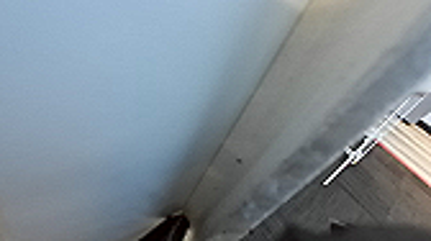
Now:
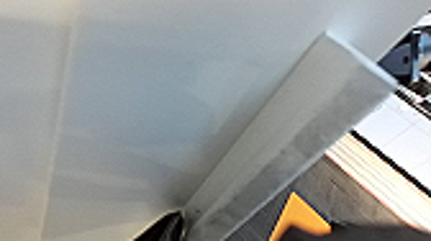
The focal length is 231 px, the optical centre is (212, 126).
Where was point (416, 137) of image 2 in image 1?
out of view
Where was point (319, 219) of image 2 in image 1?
out of view
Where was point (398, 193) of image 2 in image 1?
out of view
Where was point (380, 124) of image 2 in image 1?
out of view
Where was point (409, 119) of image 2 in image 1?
out of view
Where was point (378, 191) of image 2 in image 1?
out of view
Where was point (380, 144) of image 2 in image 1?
out of view
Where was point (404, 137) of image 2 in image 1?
out of view
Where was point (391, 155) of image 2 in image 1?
out of view
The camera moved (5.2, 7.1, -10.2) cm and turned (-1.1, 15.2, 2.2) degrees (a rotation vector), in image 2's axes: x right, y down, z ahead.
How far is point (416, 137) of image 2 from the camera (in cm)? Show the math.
Match in image 1: out of view, so can't triangulate
Estimated depth ≈ 293.6 cm
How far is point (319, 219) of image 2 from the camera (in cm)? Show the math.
Match in image 1: out of view, so can't triangulate
Estimated depth ≈ 174.2 cm
